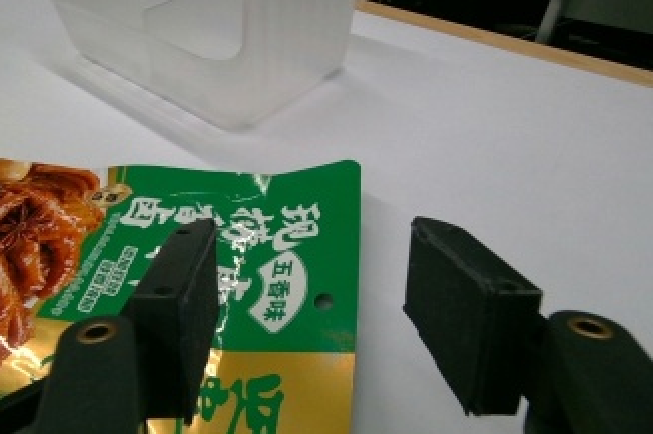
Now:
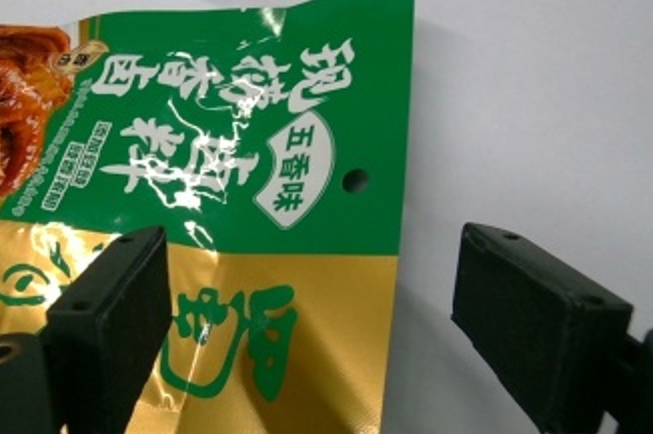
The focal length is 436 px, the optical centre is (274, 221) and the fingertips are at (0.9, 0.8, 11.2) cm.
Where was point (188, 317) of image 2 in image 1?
[198, 399]
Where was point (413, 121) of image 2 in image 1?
[360, 262]
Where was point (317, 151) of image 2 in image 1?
[295, 279]
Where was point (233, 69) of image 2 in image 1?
[231, 216]
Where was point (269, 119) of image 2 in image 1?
[259, 253]
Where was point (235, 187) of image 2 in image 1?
[234, 301]
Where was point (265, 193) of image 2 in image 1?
[257, 307]
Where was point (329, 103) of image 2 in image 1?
[303, 245]
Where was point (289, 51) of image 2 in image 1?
[273, 206]
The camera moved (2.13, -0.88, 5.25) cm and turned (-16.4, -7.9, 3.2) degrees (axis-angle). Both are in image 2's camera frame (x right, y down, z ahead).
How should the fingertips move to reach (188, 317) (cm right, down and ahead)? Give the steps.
Match in image 1: (198, 399)
Lens distortion: small
Without the rotation = (198, 399) rotated by (16.4, 7.9, -3.2) degrees = (268, 266)
Shift in x = 268 - 188 = 80 px
Pixels from centre = 268 - 274 = -6 px
Depth = (focal length * move right - pixels from centre * move ahead) / shift = (436 * 2.13 - (-6) * 5.25) / 80 = (928.68 - (-31.5)) / 80 = 960.18 / 80 = 12.0 cm
Right of the camera = (x - centre x) * depth / focal length = (188 - 274) * 12.0 / 436 = -2.4 cm
Down from the camera = (y - centre y) * depth / focal length = (317 - 221) * 12.0 / 436 = 2.6 cm
Offset = (right, down, depth) - fingertips = (-2.4, 2.6, 12.0) - (0.9, 0.8, 11.2) = (-3.3, 1.8, 0.8) cm
If I closed now, would that point be between the fingertips? no
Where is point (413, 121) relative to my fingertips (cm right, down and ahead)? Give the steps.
Match in image 1: (360, 262)
Lens distortion: small, but there's too little parallax to triangulate reliably
Estimated depth: about 15.0 cm
Right of the camera = (x - centre x) * depth / focal length = (413 - 274) * 15.0 / 436 = 4.8 cm
Down from the camera = (y - centre y) * depth / focal length = (121 - 221) * 15.0 / 436 = -3.4 cm
Offset = (right, down, depth) - fingertips = (4.8, -3.4, 15.0) - (0.9, 0.8, 11.2) = (3.9, -4.2, 3.8) cm
If I closed now, would that point be between the fingertips? no
